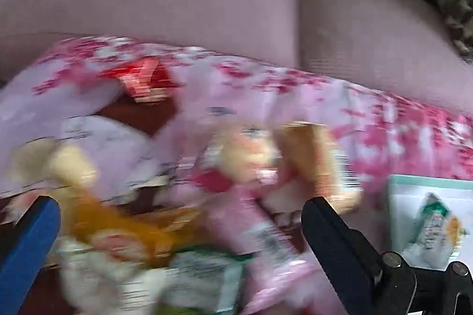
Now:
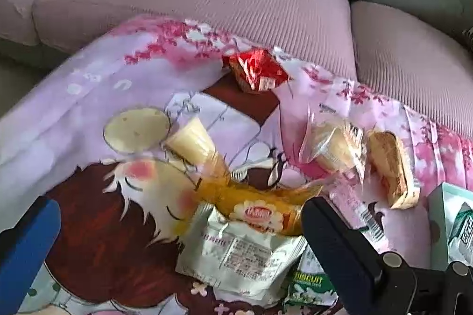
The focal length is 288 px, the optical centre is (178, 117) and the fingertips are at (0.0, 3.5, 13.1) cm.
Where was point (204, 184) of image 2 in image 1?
[67, 214]
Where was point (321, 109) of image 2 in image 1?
[216, 113]
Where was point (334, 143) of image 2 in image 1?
[225, 151]
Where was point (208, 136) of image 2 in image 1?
[84, 162]
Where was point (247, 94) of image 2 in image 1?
[143, 106]
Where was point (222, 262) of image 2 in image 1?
[87, 291]
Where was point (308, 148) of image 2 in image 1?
[201, 160]
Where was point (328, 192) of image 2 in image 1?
[208, 212]
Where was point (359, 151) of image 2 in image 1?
[264, 156]
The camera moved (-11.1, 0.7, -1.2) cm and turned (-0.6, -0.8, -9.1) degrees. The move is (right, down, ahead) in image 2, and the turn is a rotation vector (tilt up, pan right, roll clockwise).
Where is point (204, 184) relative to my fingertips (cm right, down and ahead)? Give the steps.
In image 1: (67, 214)
Lens distortion: noticeable, but triangulation still works here
Without the rotation = (67, 214) rotated by (0.6, 0.8, 9.1) degrees = (58, 192)
Disparity in x = 58 - 204 = -146 px
Pixels from centre = 58 - 178 = -120 px
Depth = (focal length * move right - pixels from centre * move ahead) / disparity = (288 * (-11.1) - (-120) * (-1.2)) / (-146) = (-3196.8 - 144) / (-146) = -3340.8 / (-146) = 22.9 cm
Right of the camera ~ 2.1 cm
Down from the camera ~ 5.5 cm
Offset = (right, down, depth) - fingertips = (2.1, 5.5, 22.9) - (0.0, 3.5, 13.1) = (2.1, 2.0, 9.8) cm
Would the fingertips close on that exact spot? no
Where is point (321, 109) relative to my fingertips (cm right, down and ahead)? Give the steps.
In image 1: (216, 113)
Lens distortion: too large to triangulate
Depth ~ 26.6 cm
Right of the camera ~ 14.5 cm
Down from the camera ~ -0.8 cm
Offset = (right, down, depth) - fingertips = (14.5, -0.8, 26.6) - (0.0, 3.5, 13.1) = (14.5, -4.3, 13.5) cm
Would the fingertips close on that exact spot? no
